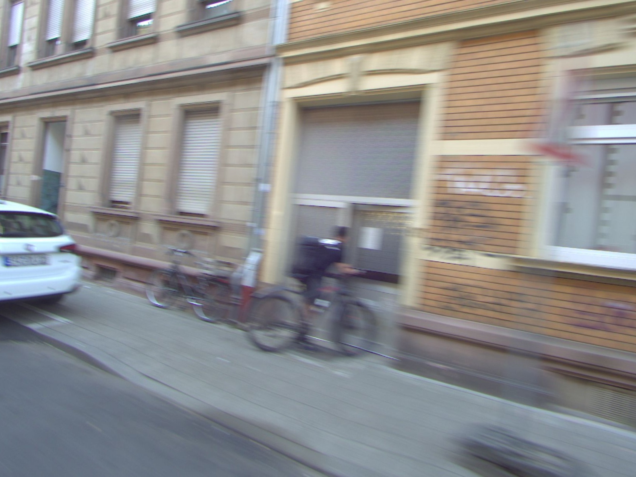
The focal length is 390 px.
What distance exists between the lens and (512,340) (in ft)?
14.4

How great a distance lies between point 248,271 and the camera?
19.8 feet

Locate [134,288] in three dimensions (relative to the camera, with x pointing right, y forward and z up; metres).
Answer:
(-3.55, 7.35, -0.93)

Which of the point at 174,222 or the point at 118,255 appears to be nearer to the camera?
the point at 174,222

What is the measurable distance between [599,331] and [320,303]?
303 cm

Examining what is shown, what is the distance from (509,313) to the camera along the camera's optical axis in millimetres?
4519

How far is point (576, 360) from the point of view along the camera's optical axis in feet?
13.5

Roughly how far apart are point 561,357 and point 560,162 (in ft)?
8.00

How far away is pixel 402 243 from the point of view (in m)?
5.41

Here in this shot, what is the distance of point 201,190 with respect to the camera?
709 centimetres

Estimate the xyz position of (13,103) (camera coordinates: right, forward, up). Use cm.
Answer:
(-809, 1008, 345)

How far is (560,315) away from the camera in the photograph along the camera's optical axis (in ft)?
14.1

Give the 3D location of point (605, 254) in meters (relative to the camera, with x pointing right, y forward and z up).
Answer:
(3.08, 4.38, -0.17)

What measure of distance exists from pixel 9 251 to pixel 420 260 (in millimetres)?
5065

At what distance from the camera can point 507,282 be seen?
15.0 feet

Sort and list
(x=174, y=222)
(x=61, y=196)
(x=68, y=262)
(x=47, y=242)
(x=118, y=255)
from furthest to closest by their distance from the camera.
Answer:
(x=61, y=196) > (x=118, y=255) > (x=174, y=222) > (x=68, y=262) > (x=47, y=242)

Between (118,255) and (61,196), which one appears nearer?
(118,255)

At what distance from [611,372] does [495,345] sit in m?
1.02

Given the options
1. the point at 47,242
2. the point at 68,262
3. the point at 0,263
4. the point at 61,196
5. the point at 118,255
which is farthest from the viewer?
the point at 61,196

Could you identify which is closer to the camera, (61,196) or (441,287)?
(441,287)

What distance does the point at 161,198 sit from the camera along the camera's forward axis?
730cm

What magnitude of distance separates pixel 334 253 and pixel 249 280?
4.95ft

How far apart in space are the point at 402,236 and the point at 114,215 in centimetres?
589
